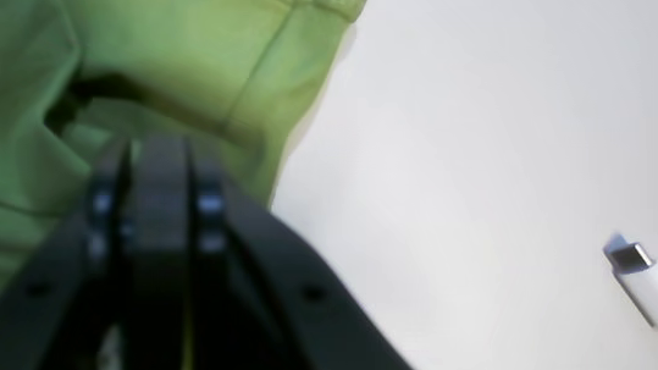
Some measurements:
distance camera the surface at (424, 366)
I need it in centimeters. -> It's 19.4 centimeters away.
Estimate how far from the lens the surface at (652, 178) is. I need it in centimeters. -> It's about 20.2 centimeters away.
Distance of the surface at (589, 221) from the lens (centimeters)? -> It's about 20.0 centimeters away.
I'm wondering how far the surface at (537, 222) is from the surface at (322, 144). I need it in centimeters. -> Roughly 6.1 centimeters in a straight line.
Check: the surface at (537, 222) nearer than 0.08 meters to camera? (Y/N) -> N
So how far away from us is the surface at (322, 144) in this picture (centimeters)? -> I'd say 18.8 centimeters.
